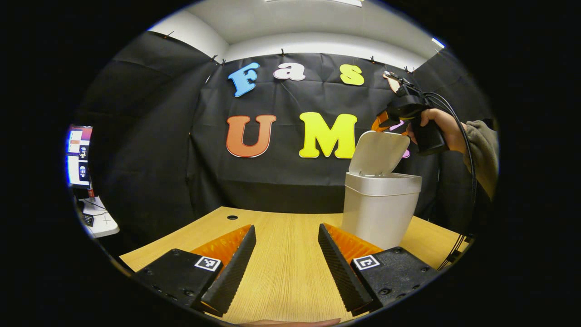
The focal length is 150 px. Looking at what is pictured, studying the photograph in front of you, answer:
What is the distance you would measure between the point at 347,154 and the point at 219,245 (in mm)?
710

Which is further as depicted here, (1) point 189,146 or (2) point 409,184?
(1) point 189,146

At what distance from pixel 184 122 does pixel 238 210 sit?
0.612 metres

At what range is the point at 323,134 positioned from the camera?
0.706 meters

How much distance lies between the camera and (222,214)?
0.582 m

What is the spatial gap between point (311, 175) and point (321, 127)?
282 mm

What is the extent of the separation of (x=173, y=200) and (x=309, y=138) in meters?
0.807

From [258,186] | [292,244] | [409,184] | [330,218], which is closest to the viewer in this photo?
[409,184]

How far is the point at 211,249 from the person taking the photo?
0.282 ft

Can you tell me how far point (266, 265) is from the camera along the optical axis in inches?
10.98

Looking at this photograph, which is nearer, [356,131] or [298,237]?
[298,237]

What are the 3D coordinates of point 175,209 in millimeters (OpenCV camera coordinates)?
(-607, 260, 570)

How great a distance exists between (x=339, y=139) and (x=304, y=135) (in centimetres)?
18.0

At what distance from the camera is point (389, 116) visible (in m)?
0.254

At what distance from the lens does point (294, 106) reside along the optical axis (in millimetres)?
731

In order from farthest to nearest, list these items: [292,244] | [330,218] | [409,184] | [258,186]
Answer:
[258,186]
[330,218]
[292,244]
[409,184]

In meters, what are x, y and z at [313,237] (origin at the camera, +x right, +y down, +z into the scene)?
(0.085, 0.277, 0.437)

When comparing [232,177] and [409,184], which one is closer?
[409,184]

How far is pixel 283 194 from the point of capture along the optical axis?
26.60 inches

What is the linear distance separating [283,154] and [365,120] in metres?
0.519

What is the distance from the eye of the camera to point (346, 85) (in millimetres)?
732

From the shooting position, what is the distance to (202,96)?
672mm

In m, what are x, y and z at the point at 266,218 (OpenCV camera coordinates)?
(-0.097, 0.257, 0.587)
